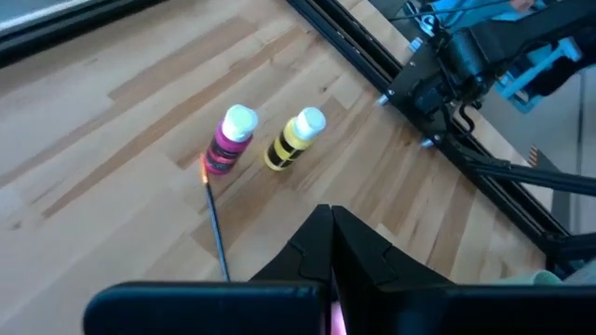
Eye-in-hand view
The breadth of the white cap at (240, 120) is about 3 cm.
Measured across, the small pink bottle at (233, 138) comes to 3 cm.
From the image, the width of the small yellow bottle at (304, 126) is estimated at 3 cm.
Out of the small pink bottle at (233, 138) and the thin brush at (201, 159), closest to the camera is the small pink bottle.
